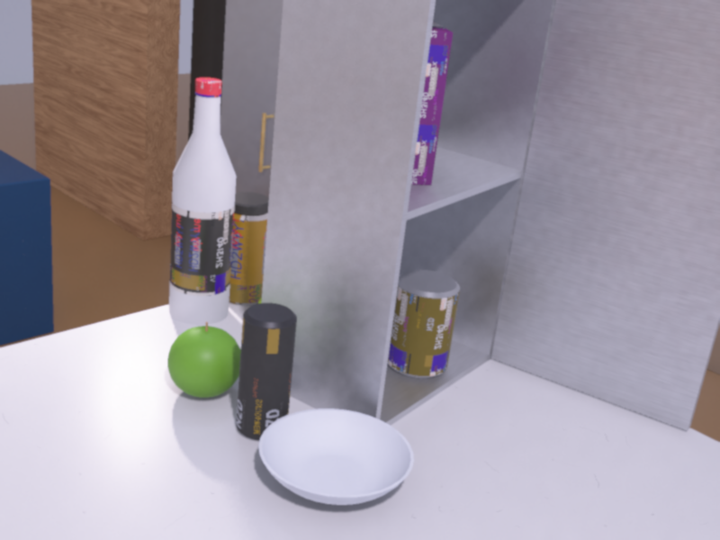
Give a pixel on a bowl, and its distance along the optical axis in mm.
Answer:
(336,455), 917 mm

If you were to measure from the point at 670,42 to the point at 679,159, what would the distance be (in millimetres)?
120

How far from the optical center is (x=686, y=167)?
961mm

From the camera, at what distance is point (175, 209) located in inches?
43.91

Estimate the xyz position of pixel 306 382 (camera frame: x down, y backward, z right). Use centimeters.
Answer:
(12.3, -100.1, -5.8)

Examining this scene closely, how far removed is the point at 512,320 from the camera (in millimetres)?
1123

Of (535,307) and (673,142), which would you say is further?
(535,307)

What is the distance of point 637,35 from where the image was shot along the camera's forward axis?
95.2cm

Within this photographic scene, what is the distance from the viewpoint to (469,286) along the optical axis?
1141 mm

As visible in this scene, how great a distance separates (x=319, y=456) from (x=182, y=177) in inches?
15.23

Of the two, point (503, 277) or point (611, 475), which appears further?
point (503, 277)

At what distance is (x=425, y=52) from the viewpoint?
0.813 m

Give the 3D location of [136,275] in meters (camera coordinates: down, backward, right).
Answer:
(0.020, -3.079, -0.749)

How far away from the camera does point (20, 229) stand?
2.465 meters

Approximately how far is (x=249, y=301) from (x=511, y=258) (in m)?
0.353

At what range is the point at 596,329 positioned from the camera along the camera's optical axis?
1066mm

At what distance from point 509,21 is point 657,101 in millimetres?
186

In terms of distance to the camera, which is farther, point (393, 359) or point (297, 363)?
point (393, 359)
